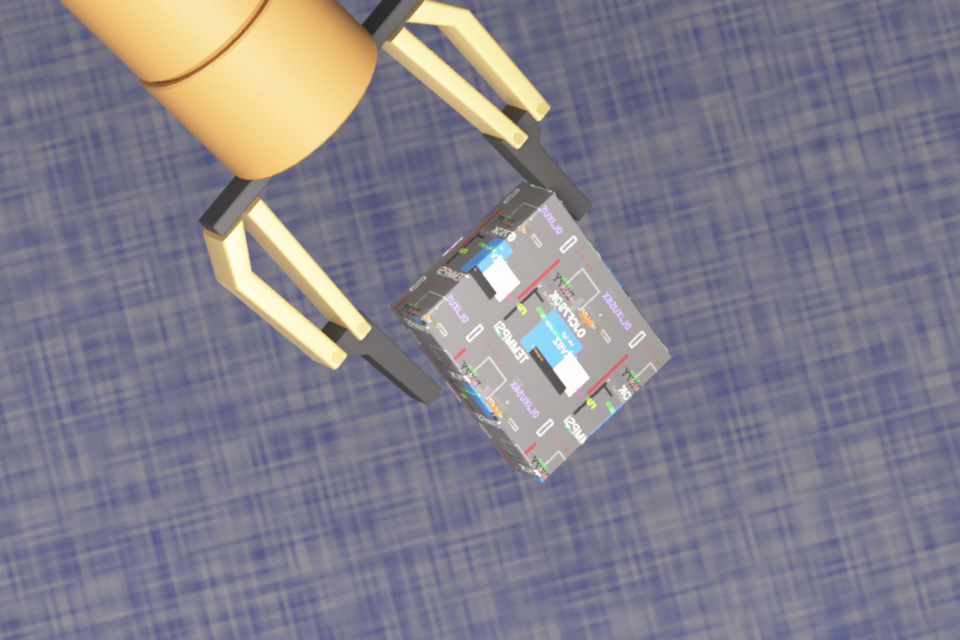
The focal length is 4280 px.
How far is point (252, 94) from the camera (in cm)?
157.9
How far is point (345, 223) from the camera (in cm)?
200.3
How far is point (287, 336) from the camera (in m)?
1.646
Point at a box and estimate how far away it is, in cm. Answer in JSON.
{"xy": [531, 330], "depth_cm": 167.5}
